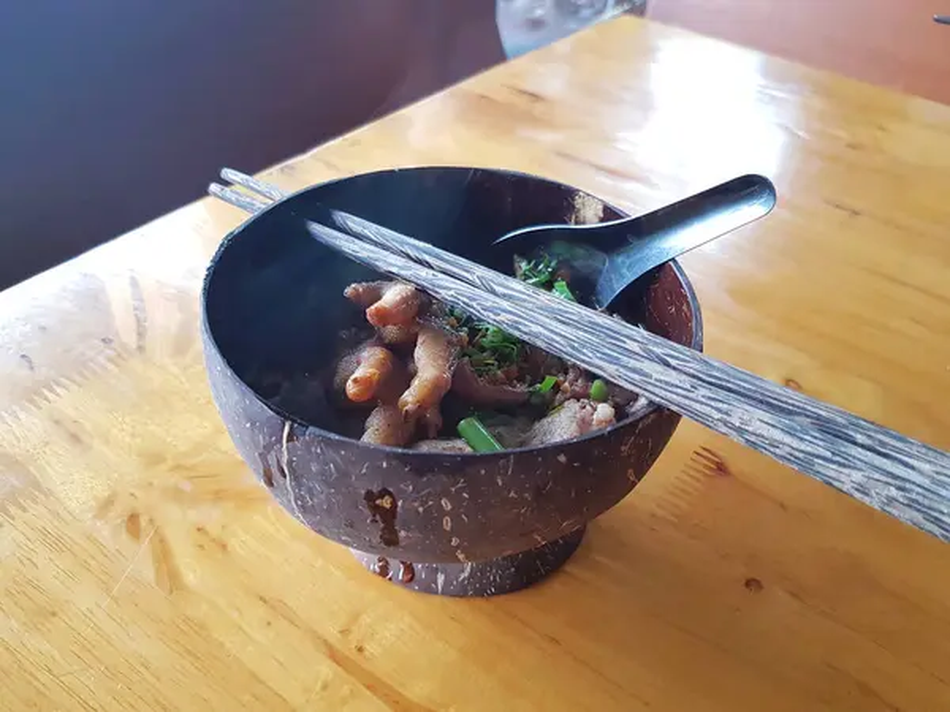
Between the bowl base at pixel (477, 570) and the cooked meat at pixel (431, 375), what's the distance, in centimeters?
5.4 cm

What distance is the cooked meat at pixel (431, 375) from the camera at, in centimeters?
36.3 cm

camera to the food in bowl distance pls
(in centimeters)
37.2 cm

